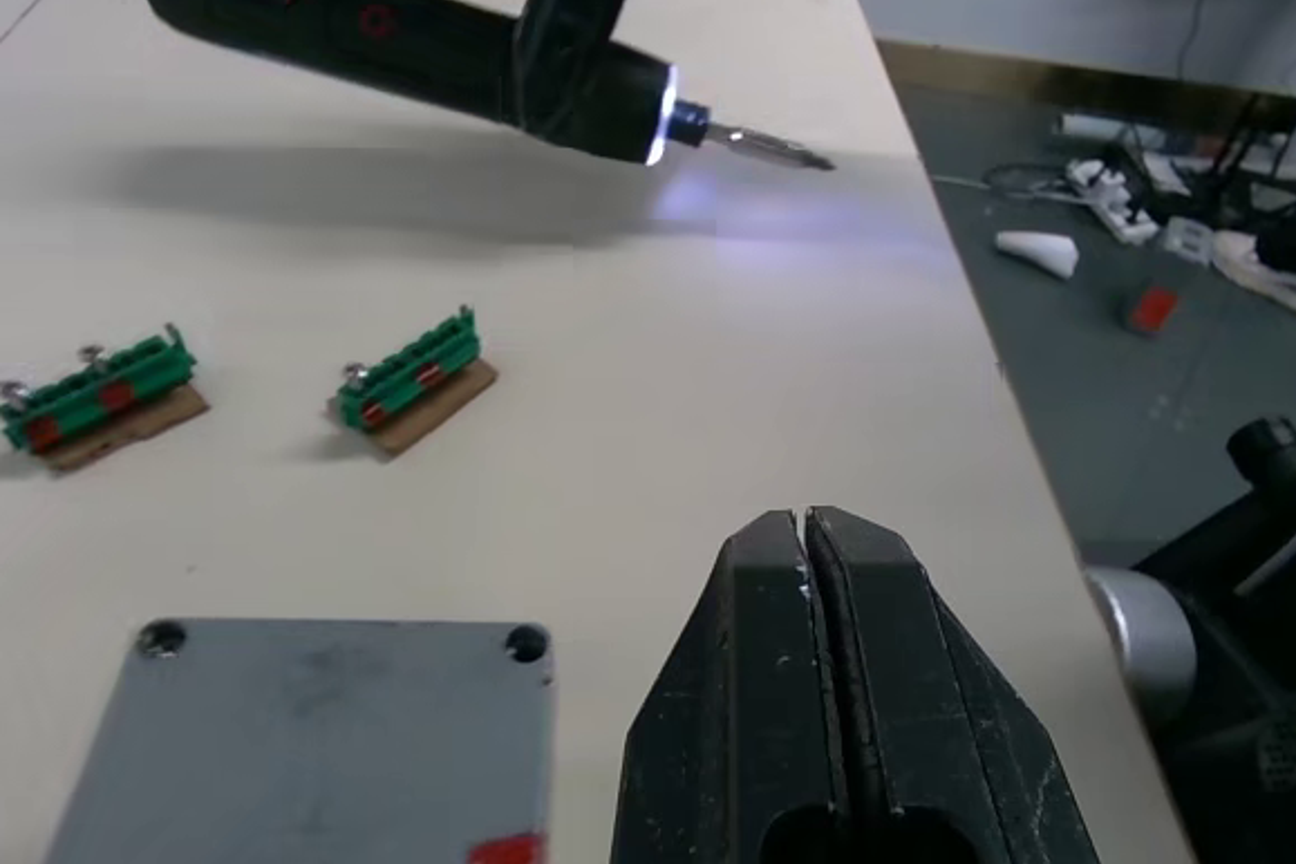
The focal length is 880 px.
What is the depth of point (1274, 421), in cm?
53.9
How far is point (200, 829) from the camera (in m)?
0.12
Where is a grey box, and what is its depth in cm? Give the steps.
Position in the image: (294, 806)
Edges: (66, 812), (549, 812)
Apparent span = 549 - 66 = 483 px
True span ~ 6.9 cm
Distance from the camera = focal length * true span / apparent span = 880 * 6.9 / 483 = 12.6 cm
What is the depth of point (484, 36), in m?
0.29
